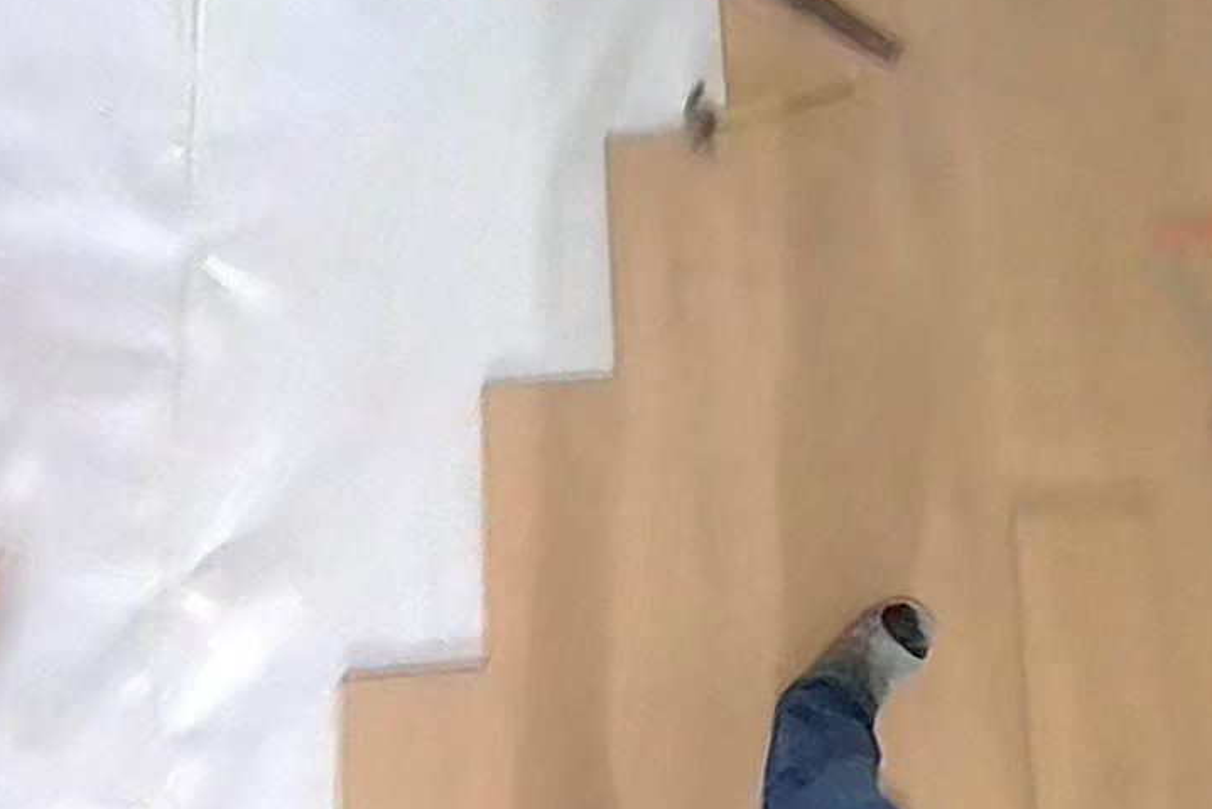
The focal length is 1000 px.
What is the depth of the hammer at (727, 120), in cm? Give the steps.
Opposite edges: (685, 99), (853, 96)
Real size across the view ≈ 28.4 cm
Apparent size = √((853 - 685)² + (99 - 96)²) = 168 px
Depth = focal length × real size / apparent size = 1000 × 28.4 / 168 = 169.0 cm
